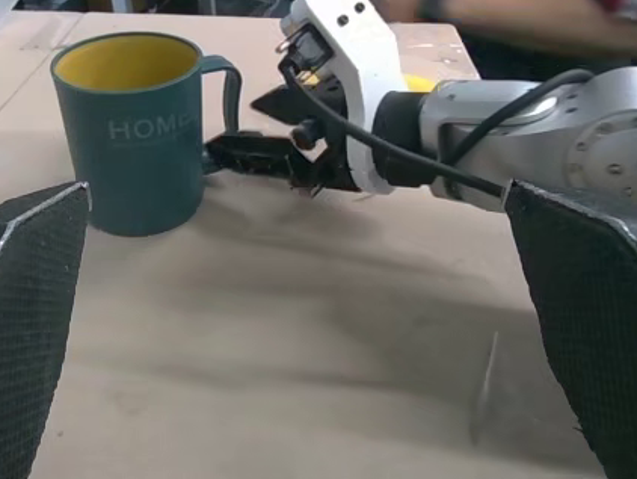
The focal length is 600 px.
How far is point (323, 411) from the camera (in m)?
0.246
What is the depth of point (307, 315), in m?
0.289
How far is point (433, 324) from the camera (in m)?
0.283
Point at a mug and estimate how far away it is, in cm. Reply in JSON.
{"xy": [129, 151], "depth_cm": 30.0}
